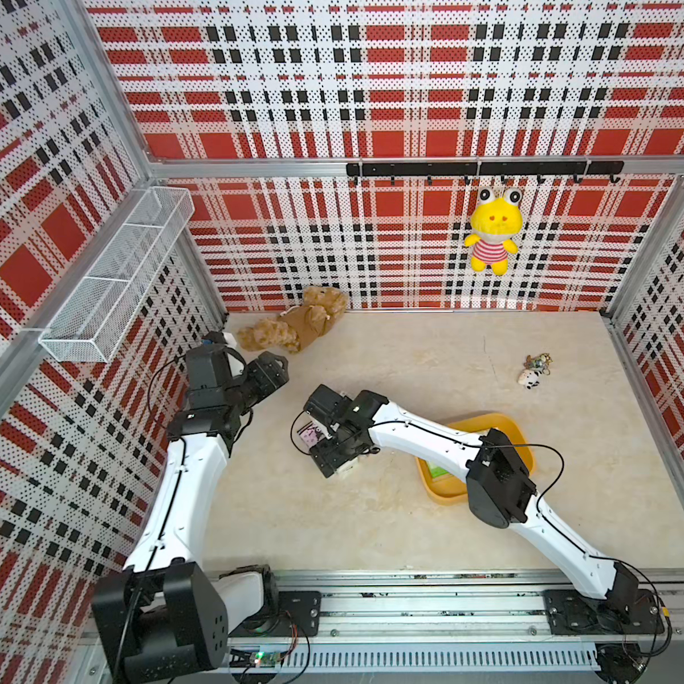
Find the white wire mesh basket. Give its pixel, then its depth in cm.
(86, 328), 69.4 cm
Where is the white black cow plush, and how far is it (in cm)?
(530, 379), 106.4 cm
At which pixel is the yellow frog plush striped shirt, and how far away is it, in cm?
(496, 218), 92.8 cm
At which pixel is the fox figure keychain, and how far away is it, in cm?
(544, 362), 110.2 cm
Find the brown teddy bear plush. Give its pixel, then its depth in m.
(293, 329), 1.074 m
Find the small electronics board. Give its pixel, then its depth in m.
(259, 658), 0.703 m
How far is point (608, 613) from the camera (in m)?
0.646
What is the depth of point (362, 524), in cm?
86.0
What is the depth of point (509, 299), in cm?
128.0
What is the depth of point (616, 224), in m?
1.055
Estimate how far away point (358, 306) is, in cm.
128.8
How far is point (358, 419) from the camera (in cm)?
67.8
